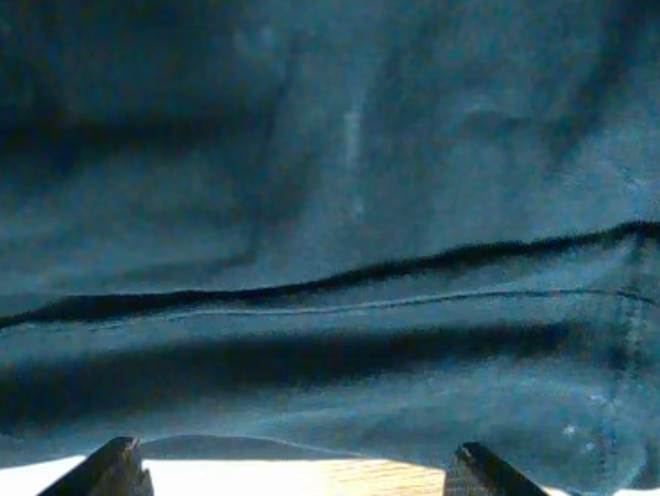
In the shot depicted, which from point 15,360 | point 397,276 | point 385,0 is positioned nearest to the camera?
point 385,0

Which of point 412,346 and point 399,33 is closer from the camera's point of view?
point 399,33

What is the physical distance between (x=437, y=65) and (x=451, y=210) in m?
0.04

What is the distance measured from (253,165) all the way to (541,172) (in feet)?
0.24

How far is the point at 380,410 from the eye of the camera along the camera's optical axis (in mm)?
173

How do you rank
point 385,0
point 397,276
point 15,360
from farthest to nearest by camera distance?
1. point 15,360
2. point 397,276
3. point 385,0

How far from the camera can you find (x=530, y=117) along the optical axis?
14.5 cm

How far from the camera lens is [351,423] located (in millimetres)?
177

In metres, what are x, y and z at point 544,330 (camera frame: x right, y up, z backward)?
(0.059, -0.023, -0.163)

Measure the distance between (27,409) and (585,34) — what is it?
0.654ft

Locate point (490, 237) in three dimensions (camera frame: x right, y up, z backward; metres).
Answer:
(0.042, 0.003, -0.156)

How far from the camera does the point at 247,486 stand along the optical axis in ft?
0.64

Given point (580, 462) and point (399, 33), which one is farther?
point (580, 462)

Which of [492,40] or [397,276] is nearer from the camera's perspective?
[492,40]

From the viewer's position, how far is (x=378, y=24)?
0.461 ft

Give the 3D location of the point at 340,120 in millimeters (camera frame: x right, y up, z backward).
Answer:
(3, 32, -150)

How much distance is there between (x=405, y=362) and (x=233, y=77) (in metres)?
0.09

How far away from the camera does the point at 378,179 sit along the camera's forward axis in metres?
0.15

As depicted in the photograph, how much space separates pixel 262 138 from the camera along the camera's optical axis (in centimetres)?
15.2

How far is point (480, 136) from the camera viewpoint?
0.15 m

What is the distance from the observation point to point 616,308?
157 millimetres

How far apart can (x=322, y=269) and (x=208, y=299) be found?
36 mm

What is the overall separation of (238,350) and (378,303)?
45mm
